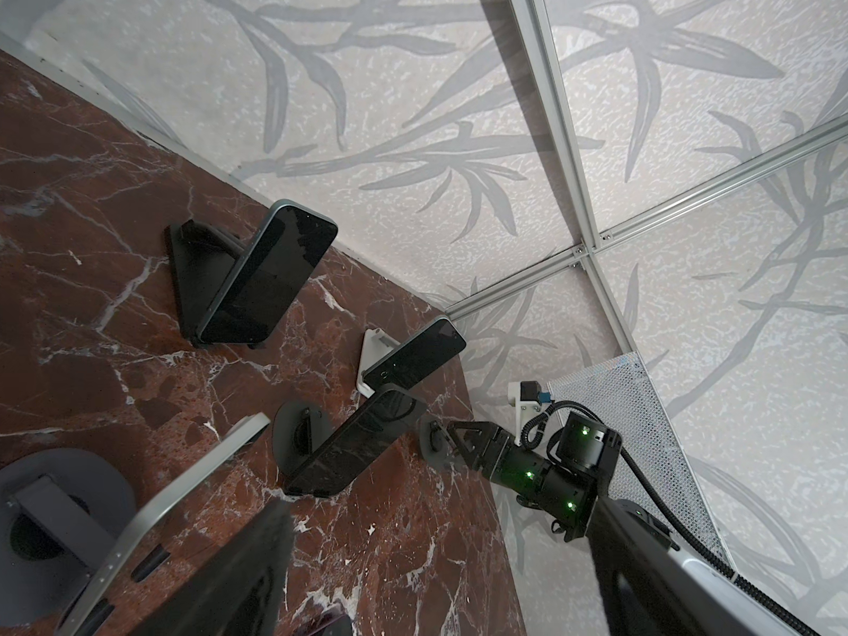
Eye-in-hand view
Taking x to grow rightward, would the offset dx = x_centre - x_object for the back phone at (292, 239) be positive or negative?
positive
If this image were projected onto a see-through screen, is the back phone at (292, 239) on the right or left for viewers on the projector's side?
left
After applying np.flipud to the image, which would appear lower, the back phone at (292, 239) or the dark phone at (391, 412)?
the back phone
